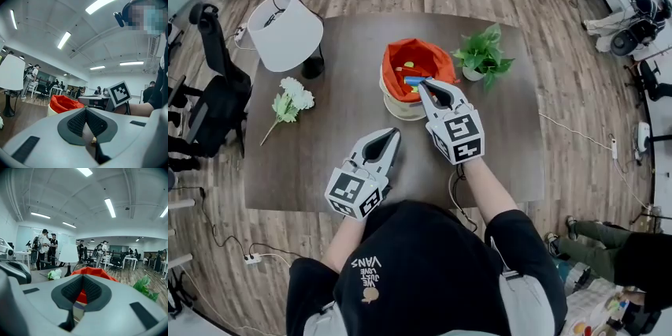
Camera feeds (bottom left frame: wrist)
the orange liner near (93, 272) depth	0.24 m.
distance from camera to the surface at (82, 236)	5.02 m.
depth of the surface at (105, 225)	3.40 m.
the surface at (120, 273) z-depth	1.99 m.
